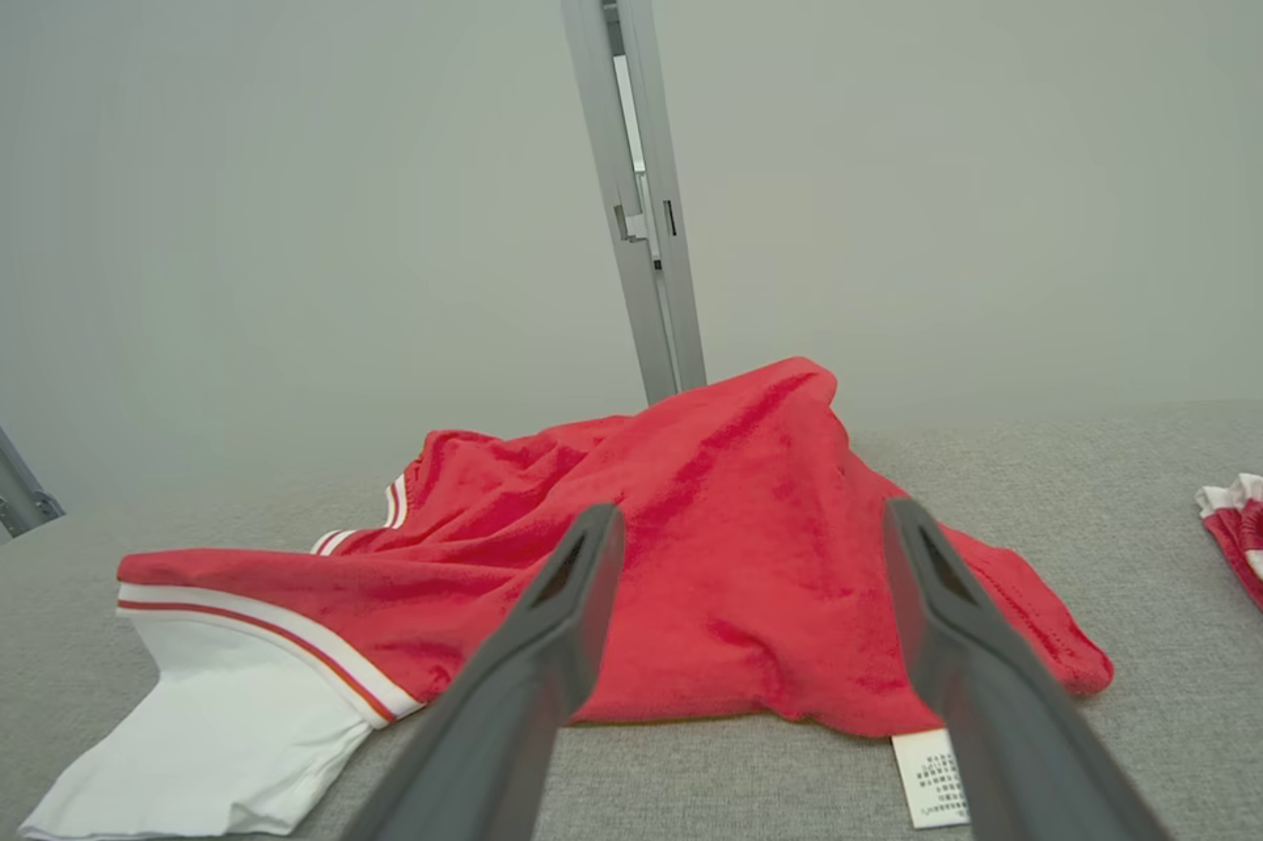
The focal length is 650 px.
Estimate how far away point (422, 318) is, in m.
0.750
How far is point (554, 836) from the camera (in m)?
0.211
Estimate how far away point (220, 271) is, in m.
0.746
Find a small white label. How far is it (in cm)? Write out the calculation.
Pixel: (923, 751)
Edges: (919, 733), (942, 825)
Apparent size = sqrt((942 - 919)^2 + (825 - 733)^2) = 95 px
Physical size ≈ 2.9 cm
Depth = focal length * physical size / apparent size = 650 * 2.9 / 95 = 19.8 cm
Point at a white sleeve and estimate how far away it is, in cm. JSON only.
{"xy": [219, 761], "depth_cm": 24.8}
